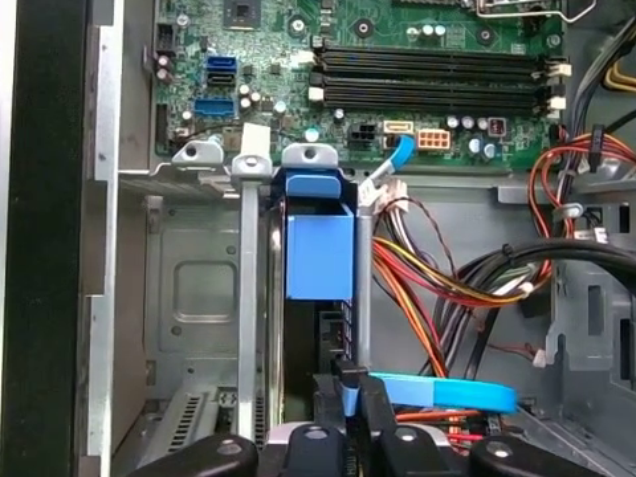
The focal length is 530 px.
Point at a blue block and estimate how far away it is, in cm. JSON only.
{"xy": [319, 240], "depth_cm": 16.4}
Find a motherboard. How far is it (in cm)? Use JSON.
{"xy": [317, 19], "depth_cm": 31.2}
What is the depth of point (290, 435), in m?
0.117
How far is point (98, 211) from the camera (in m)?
0.148
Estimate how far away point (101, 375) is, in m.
0.146
